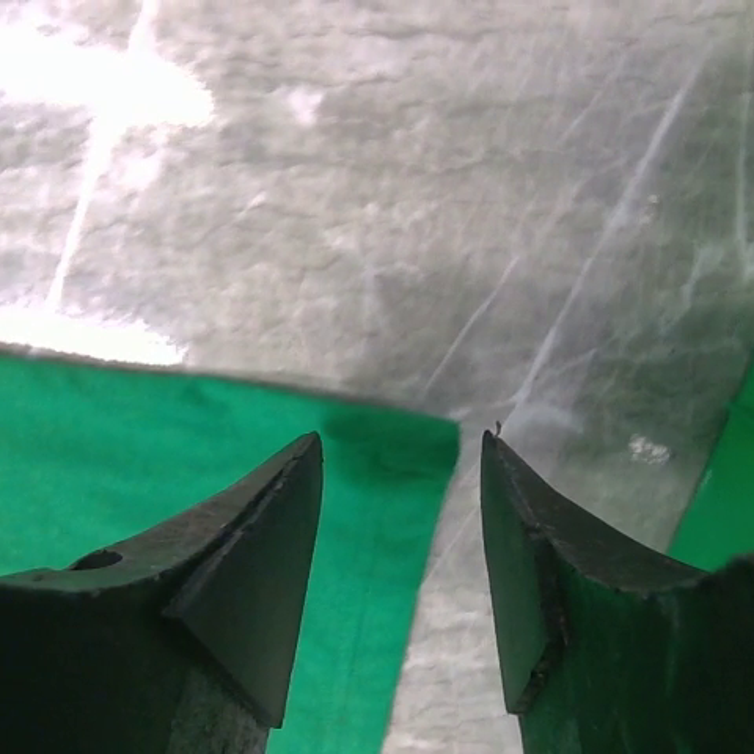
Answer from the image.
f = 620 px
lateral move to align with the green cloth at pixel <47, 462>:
94 millimetres left
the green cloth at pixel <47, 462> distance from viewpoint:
163 millimetres
